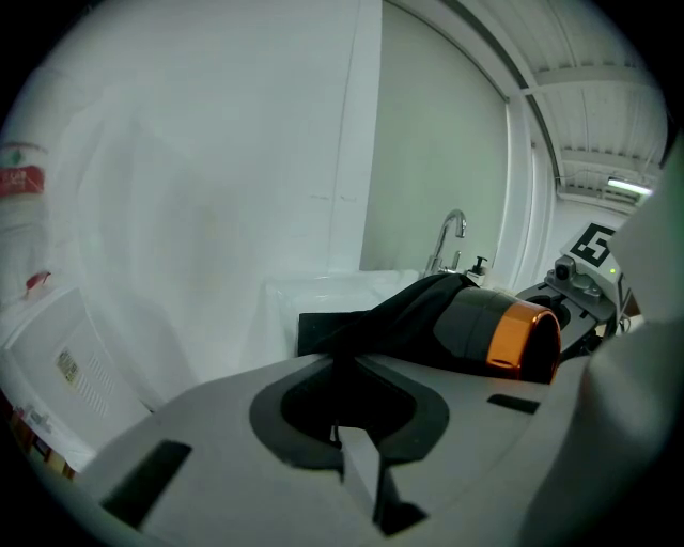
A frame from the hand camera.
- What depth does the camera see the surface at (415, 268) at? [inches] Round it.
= 29
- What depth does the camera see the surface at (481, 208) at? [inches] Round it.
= 33
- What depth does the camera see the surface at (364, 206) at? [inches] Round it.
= 16
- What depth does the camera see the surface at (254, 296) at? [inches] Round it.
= 15
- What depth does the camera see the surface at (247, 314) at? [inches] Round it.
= 15
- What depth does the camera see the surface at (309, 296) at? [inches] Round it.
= 16
